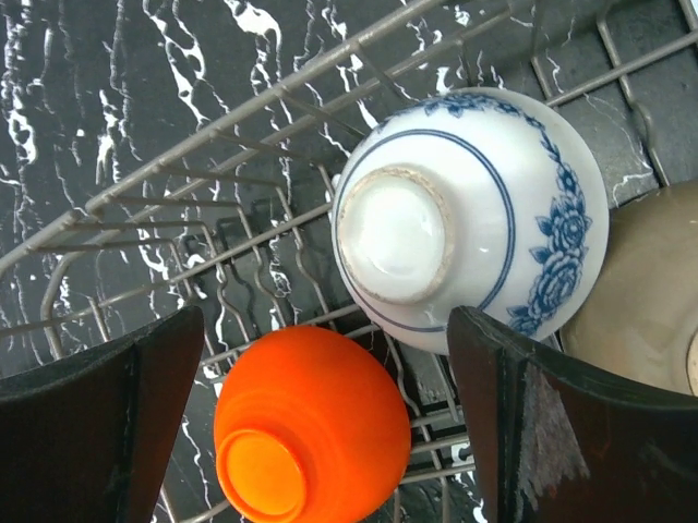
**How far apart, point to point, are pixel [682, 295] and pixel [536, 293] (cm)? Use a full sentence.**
The 3D distance between pixel [682, 295] and pixel [536, 293] comes to 4.5 centimetres.

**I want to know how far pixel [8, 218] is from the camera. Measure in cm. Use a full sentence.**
The camera depth at pixel [8, 218] is 34.2 centimetres.

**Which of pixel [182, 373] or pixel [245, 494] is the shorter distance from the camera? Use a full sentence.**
Pixel [182, 373] and pixel [245, 494] differ in depth, and the closer of them is pixel [182, 373].

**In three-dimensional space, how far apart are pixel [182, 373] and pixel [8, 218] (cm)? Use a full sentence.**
The Euclidean distance from pixel [182, 373] to pixel [8, 218] measures 31.9 centimetres.

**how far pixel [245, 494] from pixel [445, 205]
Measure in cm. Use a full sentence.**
Taking depth into account, pixel [245, 494] and pixel [445, 205] are 16.4 centimetres apart.

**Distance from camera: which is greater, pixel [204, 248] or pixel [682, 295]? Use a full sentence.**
Seen from the camera, of pixel [204, 248] and pixel [682, 295] the further one is pixel [204, 248].

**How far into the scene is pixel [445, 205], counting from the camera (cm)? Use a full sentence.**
From the viewpoint of this photo, pixel [445, 205] is 13.4 centimetres away.

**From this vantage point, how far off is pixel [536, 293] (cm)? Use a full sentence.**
The estimated depth of pixel [536, 293] from the camera is 14.1 centimetres.

